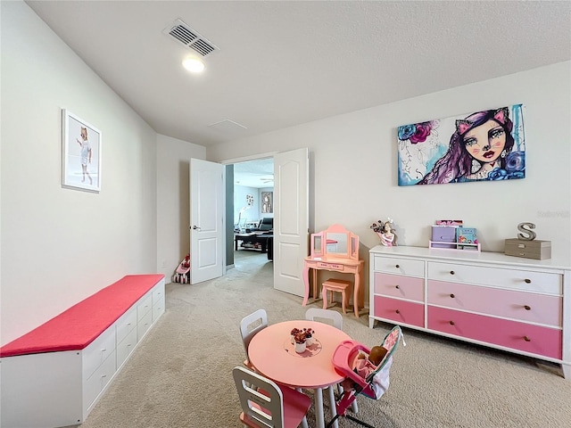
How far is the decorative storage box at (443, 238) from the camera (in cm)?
250.2
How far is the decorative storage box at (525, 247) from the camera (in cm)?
197.1
